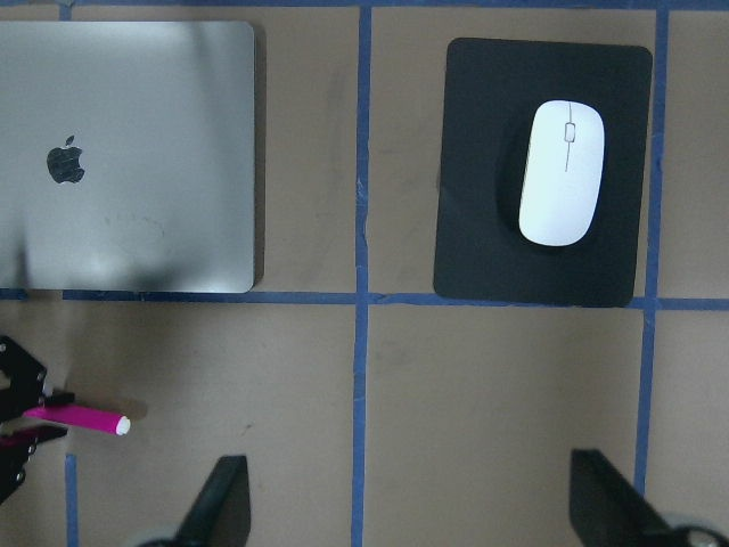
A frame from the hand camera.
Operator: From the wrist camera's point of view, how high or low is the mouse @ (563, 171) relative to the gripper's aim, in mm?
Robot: up 108
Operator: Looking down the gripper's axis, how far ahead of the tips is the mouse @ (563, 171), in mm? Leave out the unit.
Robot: 260
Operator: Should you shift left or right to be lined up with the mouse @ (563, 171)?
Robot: right
